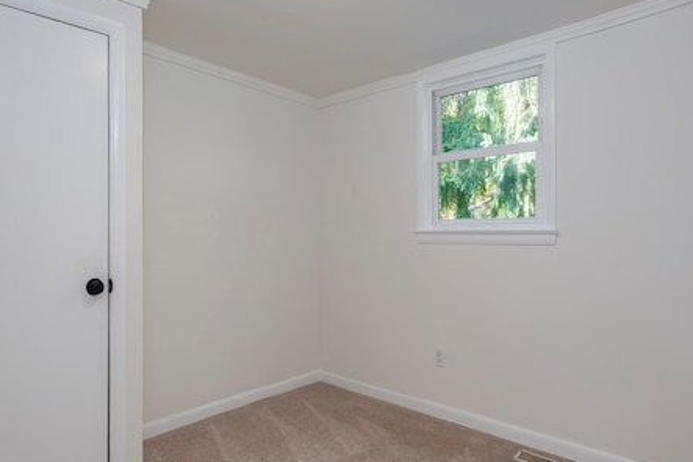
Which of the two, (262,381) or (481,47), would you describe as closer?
(481,47)

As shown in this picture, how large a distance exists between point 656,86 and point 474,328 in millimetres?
1713

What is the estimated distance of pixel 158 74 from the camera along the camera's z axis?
295 centimetres

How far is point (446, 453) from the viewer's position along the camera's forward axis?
98.8 inches

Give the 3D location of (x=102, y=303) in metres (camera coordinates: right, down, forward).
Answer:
(-1.16, 0.35, 2.22)

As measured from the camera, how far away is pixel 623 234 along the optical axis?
2.23 m

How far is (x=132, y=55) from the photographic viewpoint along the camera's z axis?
230cm

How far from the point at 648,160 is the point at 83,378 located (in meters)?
2.98

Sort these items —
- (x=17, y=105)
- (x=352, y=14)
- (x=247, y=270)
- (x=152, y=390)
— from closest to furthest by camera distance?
(x=17, y=105), (x=352, y=14), (x=152, y=390), (x=247, y=270)

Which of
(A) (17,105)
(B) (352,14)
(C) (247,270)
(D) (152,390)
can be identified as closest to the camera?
(A) (17,105)

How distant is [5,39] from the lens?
198 cm

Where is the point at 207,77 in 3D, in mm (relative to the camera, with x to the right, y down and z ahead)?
(-952, -1066, 3182)

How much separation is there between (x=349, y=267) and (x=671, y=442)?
240 centimetres

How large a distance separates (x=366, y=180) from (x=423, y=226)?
2.17 feet

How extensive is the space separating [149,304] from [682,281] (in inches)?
120

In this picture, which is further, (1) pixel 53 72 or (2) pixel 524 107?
(2) pixel 524 107

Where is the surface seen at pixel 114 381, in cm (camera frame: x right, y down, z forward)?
(-111, 73, 223)

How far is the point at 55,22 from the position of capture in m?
2.10

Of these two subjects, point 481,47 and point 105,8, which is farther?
point 481,47

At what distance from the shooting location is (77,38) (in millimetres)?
2157

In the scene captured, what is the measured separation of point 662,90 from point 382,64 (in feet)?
5.63

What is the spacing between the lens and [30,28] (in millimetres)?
2041

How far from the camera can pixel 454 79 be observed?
300 centimetres
